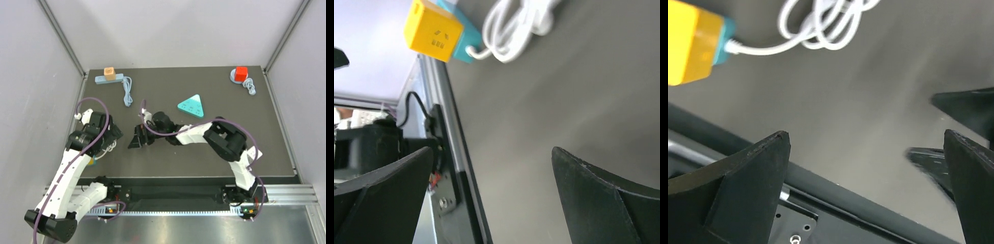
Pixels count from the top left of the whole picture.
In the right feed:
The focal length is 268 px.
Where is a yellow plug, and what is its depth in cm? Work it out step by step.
Location: (669, 41)
Endpoints: (668, 85), (689, 4)
Apparent size = sqrt((689 - 668)^2 + (85 - 4)^2) = 84 px
Physical size ≈ 6.2 cm
Depth = focal length * physical size / apparent size = 268 * 6.2 / 84 = 19.8 cm
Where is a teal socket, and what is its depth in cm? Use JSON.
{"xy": [721, 57], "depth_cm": 26.8}
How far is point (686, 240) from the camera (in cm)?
6.7
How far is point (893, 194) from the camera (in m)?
0.365
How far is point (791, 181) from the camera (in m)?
0.338
